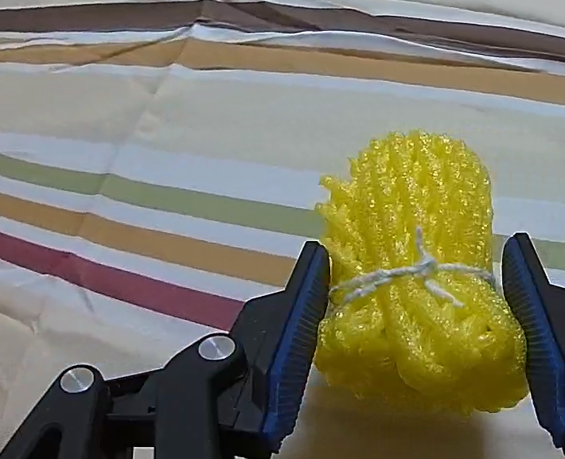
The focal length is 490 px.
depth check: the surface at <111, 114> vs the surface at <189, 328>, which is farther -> The surface at <111, 114>
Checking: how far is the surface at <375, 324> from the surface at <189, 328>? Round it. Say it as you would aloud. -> Eight centimetres
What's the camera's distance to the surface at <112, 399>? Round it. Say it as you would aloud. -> Eight centimetres
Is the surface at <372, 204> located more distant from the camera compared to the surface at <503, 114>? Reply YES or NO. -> NO
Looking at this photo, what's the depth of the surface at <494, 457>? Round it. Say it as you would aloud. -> Twelve centimetres
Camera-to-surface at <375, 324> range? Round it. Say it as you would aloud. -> Ten centimetres
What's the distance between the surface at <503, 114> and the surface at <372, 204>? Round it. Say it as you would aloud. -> Twelve centimetres
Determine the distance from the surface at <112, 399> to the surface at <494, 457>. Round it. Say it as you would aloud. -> Ten centimetres
